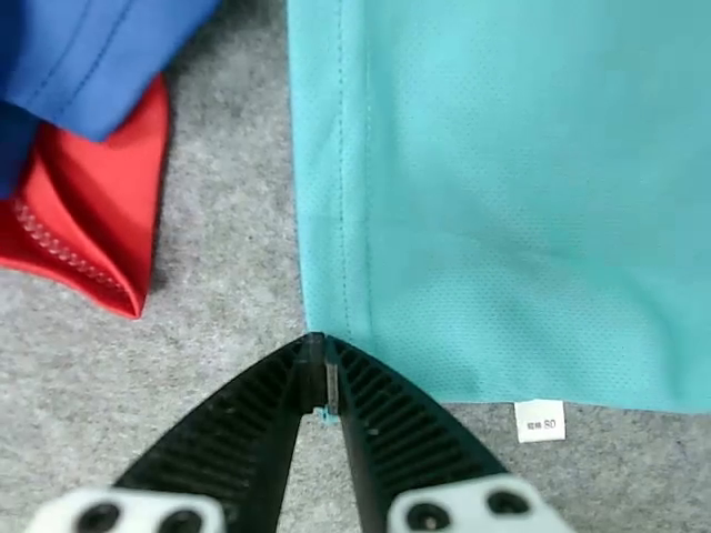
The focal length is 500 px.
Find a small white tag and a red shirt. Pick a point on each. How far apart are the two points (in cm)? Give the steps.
Small white tag: at (541, 422), depth: about 17.3 cm
Red shirt: at (82, 221), depth: about 13.5 cm
Gap across the image: about 15.2 cm
Depth gap = 17.3 - 13.5 = 3.8 cm
Distance = sqrt(gap across the image^2 + depth gap^2) = sqrt(15.2^2 + 3.8^2) = 15.7 cm
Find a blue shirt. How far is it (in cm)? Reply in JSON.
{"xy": [88, 44], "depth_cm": 10.5}
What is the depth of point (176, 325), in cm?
15.8
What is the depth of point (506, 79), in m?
0.128
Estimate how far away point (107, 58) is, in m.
0.106
